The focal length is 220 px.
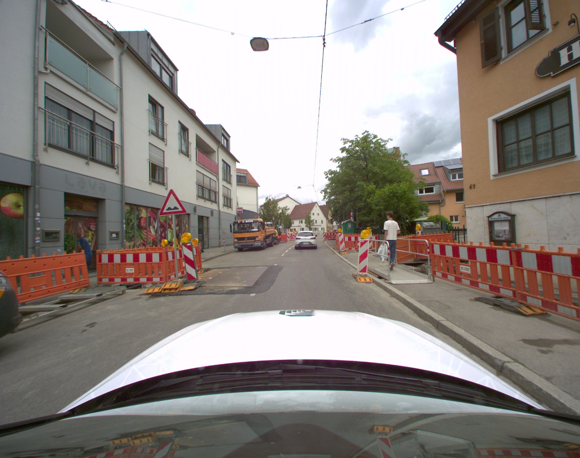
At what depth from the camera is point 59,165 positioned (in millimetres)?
7739

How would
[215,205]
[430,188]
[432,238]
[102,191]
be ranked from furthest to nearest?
[430,188], [215,205], [102,191], [432,238]

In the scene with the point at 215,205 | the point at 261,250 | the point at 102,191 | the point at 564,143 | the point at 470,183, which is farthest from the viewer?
the point at 215,205

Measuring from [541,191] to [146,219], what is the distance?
1541cm

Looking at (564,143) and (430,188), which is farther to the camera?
(430,188)

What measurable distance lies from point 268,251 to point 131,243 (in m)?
7.99

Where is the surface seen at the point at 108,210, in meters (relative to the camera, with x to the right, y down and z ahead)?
(-8.16, -0.73, 9.52)

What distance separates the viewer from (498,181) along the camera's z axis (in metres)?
5.56

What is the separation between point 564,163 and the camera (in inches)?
175

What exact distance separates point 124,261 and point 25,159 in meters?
4.62

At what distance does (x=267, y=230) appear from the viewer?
1923cm

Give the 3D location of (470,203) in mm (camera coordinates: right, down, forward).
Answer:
(5070, -680, 6250)

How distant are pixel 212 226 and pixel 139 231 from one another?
8511mm

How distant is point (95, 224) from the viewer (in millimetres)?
9378

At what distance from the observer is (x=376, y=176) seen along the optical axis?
16732 mm

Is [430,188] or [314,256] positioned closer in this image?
[314,256]

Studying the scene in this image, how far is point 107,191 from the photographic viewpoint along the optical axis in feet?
31.3

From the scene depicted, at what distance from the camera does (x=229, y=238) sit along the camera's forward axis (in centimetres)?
2403

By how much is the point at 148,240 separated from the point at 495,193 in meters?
14.9

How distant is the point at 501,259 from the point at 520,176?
2.68m

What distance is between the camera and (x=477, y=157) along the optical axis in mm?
6021

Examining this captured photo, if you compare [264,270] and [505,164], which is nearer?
[505,164]

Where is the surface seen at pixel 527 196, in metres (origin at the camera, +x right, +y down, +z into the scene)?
(5.40, -0.70, 5.01)
